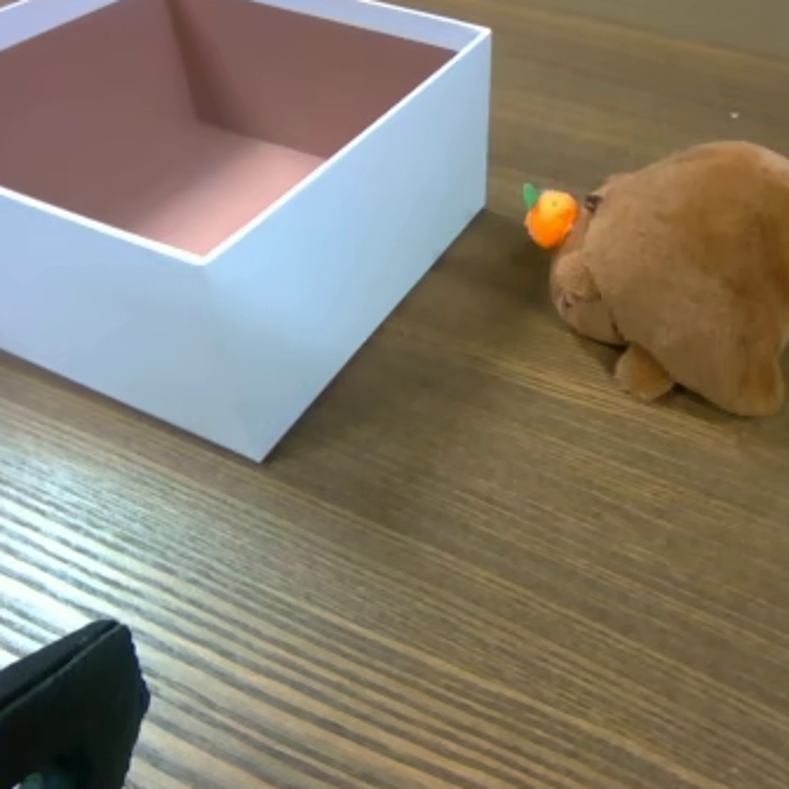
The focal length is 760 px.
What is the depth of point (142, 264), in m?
0.22
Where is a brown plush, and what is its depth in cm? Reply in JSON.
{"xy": [691, 257], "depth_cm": 26.8}
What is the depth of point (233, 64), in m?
0.40
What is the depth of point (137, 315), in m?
0.24
